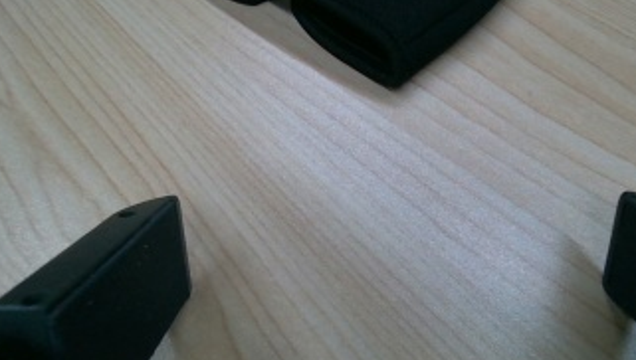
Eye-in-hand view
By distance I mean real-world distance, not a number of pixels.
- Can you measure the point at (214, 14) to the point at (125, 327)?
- 10.2 cm or so.
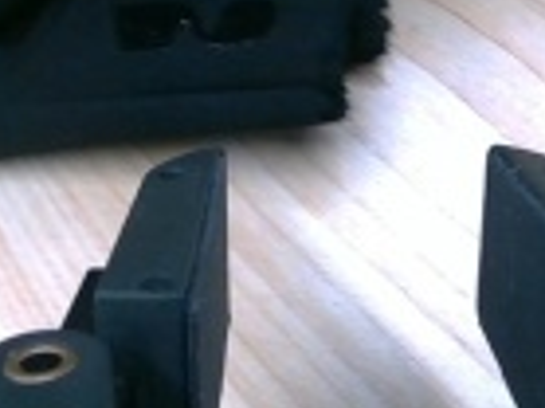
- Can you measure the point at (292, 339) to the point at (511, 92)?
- 6.0 cm or so.
